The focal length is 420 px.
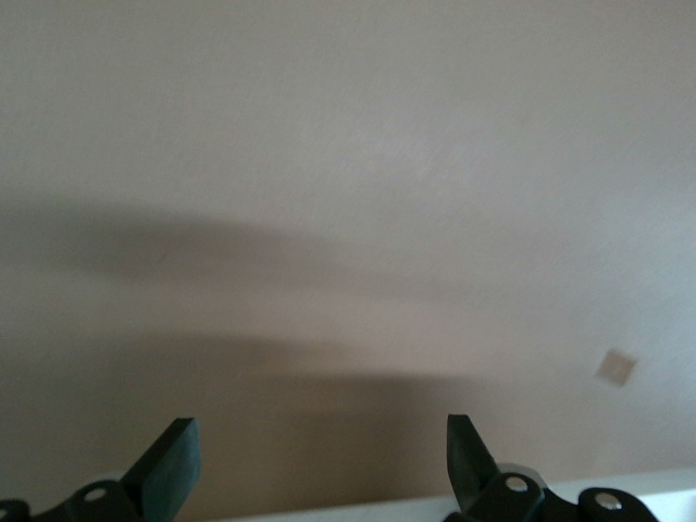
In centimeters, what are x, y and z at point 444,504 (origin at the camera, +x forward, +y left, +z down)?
(29.6, -6.6, 16.8)

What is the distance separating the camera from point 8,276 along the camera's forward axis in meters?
0.224

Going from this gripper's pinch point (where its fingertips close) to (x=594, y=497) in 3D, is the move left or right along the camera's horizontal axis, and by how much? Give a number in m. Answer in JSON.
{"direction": "right", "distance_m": 0.066}

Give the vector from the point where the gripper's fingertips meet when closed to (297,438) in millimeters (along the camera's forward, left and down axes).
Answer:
(109, 25, 50)

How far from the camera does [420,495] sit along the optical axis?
29.9cm

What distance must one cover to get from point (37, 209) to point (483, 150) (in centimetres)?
25.7

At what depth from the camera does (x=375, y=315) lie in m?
0.269

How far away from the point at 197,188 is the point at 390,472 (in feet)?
0.740

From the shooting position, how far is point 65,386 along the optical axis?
24.0cm

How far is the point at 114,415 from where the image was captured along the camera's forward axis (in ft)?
0.813

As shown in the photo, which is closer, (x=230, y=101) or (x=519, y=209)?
(x=230, y=101)

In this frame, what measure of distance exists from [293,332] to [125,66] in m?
0.172

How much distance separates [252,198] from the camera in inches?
9.53

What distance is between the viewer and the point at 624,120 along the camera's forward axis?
0.280 m

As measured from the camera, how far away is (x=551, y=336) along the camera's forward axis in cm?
29.8

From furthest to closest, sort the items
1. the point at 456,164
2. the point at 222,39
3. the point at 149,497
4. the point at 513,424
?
the point at 513,424
the point at 456,164
the point at 222,39
the point at 149,497

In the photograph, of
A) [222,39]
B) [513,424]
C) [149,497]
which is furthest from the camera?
[513,424]

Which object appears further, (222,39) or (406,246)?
(406,246)

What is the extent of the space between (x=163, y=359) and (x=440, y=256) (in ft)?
0.593

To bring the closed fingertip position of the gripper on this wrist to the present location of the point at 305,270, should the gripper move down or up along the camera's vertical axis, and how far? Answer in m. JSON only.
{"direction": "up", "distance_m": 0.060}

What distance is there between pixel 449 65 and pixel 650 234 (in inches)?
7.48

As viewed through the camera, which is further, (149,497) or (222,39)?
(222,39)

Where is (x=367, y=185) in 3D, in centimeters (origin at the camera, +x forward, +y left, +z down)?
(25.4, -0.9, -4.8)

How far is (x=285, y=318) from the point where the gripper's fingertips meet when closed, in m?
0.103

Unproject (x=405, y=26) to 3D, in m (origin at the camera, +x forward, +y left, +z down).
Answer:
(0.242, -0.031, -0.138)

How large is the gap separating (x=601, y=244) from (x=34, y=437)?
380mm

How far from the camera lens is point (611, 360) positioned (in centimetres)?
31.1
